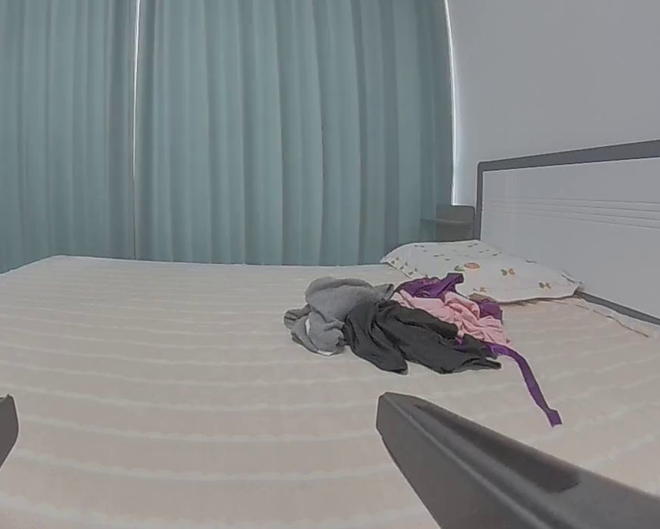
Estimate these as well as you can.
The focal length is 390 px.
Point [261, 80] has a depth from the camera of one hundred eighty-seven centimetres.
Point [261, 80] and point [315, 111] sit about thirty-two centimetres from each other.
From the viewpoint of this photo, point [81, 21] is one hundred sixty-one centimetres away.
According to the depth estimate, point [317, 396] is sixty-two centimetres from the camera.
